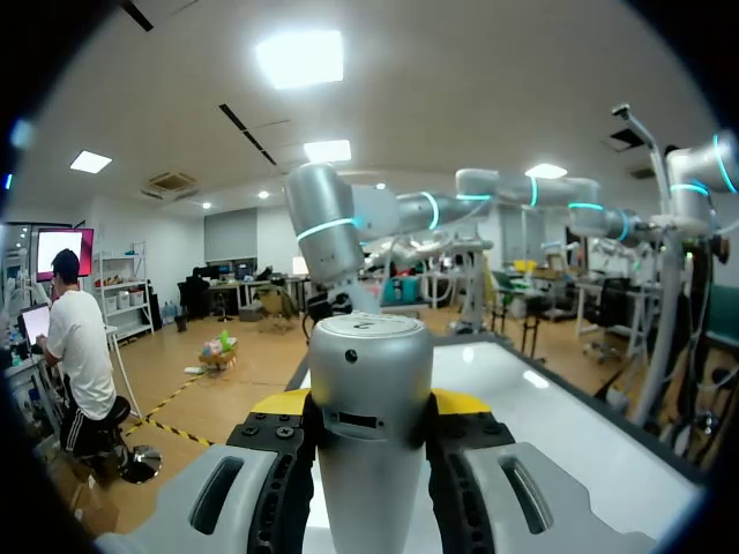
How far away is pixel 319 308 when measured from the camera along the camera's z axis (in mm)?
383

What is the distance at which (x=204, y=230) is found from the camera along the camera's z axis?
4804 mm

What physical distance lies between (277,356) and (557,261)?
4.611m

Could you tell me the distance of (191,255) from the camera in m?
4.532

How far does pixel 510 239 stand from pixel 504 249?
293 mm

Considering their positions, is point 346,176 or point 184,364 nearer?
point 184,364

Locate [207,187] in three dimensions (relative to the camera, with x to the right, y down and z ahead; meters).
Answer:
(-3.024, -1.771, 3.378)

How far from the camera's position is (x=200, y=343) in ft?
9.429

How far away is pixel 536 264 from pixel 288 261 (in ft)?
16.870

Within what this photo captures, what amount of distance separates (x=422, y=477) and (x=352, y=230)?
0.383 metres

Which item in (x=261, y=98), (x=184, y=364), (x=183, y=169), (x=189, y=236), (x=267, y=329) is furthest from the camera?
(x=189, y=236)

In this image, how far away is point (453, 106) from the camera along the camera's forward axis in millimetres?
1931

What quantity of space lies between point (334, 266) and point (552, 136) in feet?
11.127

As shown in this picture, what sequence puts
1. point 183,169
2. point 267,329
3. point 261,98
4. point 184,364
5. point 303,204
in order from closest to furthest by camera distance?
point 303,204
point 261,98
point 184,364
point 183,169
point 267,329

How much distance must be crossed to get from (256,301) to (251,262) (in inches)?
38.22

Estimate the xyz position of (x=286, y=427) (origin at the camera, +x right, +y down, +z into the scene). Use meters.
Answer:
(-0.031, 0.049, 0.071)

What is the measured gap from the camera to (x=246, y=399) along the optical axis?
1665 mm

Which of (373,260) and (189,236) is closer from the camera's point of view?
(373,260)

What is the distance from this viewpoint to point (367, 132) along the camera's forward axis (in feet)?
8.351

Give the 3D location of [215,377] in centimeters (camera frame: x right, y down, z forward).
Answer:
(-161.1, 92.9, 195.4)

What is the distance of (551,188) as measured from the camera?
528 mm

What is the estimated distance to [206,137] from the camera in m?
1.922

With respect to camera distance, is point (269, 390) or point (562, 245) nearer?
point (269, 390)
